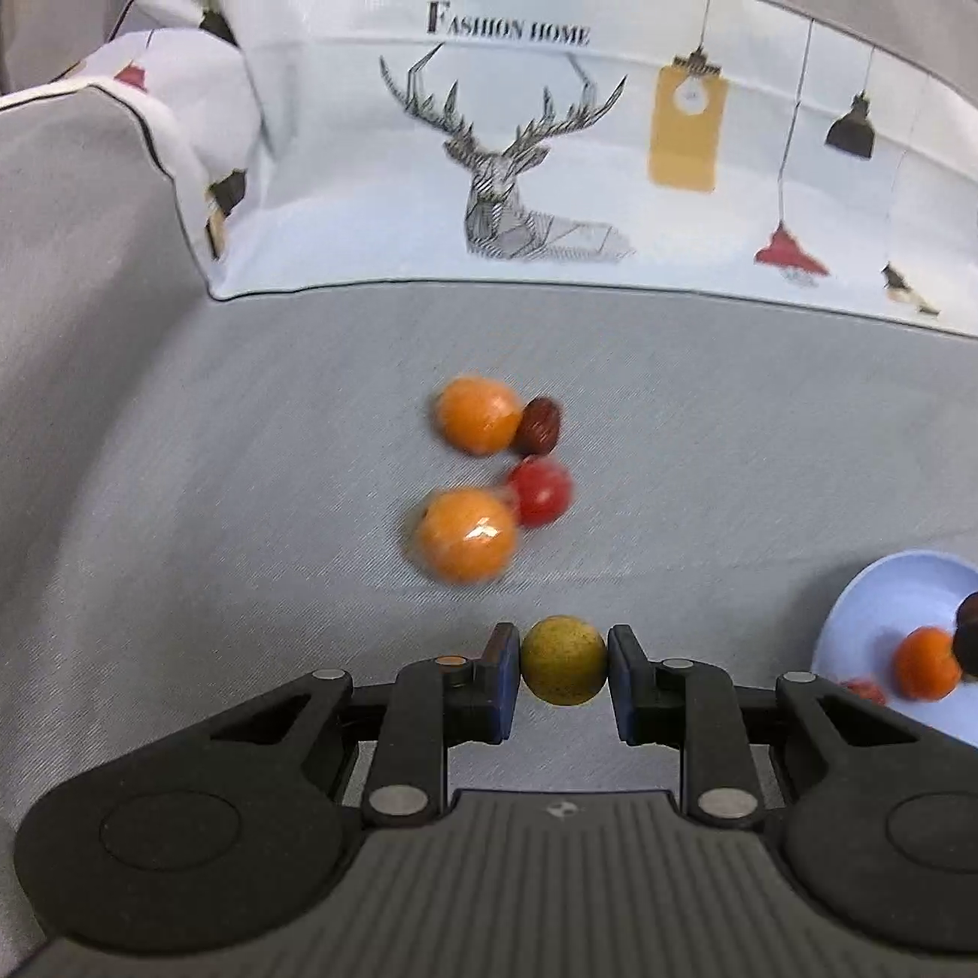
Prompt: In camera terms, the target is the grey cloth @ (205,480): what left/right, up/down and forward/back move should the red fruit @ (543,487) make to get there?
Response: Left: 6.5 inches, then up: 0.2 inches, then back: 0.3 inches

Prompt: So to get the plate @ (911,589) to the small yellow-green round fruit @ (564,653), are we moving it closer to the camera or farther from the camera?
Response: Closer

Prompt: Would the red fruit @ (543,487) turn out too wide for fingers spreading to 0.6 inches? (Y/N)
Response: Y

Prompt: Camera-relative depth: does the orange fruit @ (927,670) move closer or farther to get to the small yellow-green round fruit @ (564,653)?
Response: Closer

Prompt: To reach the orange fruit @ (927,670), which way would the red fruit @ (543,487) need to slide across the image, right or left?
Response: Right

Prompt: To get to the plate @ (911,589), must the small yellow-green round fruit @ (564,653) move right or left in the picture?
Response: Right

